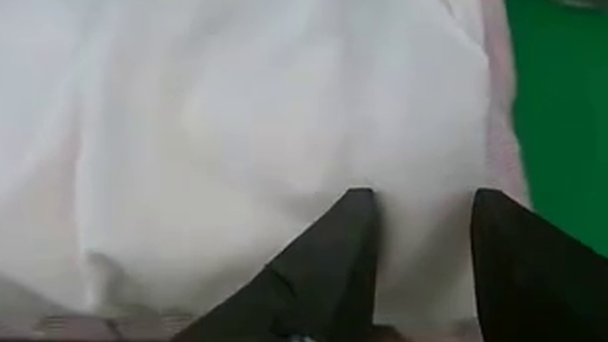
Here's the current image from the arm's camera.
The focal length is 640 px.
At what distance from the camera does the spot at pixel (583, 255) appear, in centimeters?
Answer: Roughly 7.9 cm.
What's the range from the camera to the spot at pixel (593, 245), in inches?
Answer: Roughly 10.4 in.
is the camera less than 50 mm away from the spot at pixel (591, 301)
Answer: No.
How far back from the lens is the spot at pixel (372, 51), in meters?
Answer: Roughly 0.129 m.
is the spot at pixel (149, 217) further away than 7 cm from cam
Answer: Yes.
